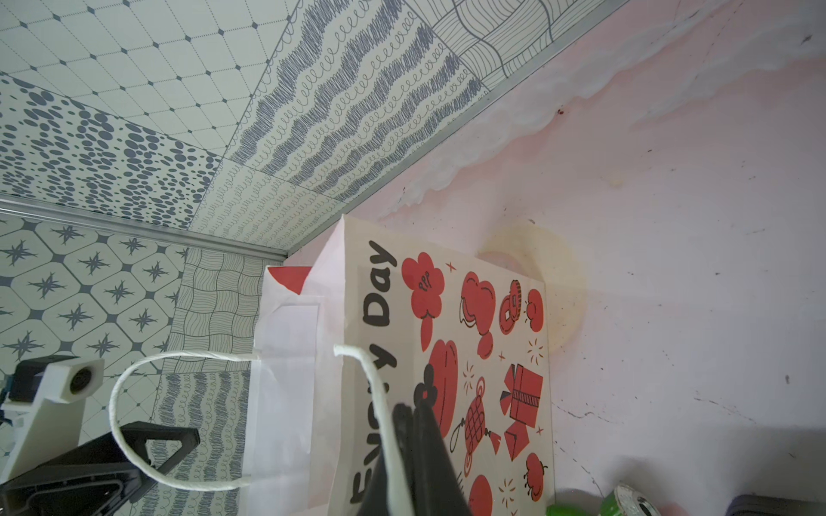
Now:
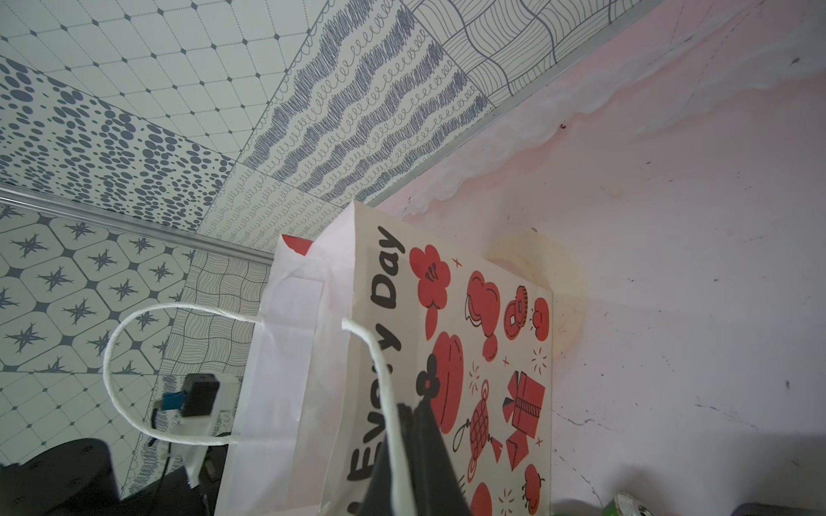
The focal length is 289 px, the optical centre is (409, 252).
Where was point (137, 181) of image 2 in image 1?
[121, 181]
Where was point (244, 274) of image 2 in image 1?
[240, 269]
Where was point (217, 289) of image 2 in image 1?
[214, 285]
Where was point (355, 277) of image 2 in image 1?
[346, 301]
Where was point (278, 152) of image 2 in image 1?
[266, 146]
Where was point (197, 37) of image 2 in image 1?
[169, 29]
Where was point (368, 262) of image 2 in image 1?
[358, 283]
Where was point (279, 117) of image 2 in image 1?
[264, 110]
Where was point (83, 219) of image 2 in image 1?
[69, 223]
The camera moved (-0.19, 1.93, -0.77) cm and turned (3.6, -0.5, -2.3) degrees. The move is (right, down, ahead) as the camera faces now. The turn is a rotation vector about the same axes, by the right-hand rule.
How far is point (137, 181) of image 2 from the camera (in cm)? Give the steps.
Same point in image 1: (121, 181)
Lens distortion: small
Corrected for the turn = (121, 181) rotated by (-3.6, 0.5, 2.3) degrees = (133, 189)
Disparity in y = 189 − 181 = 8 px, too small to triangulate
Depth ≈ 61.7 cm
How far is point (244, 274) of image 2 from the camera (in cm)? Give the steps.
Same point in image 1: (240, 269)
Lens distortion: small
Corrected for the turn = (240, 269) rotated by (-3.6, 0.5, 2.3) degrees = (242, 280)
Disparity in y = 280 − 274 = 6 px, too small to triangulate
Depth ≈ 90.5 cm
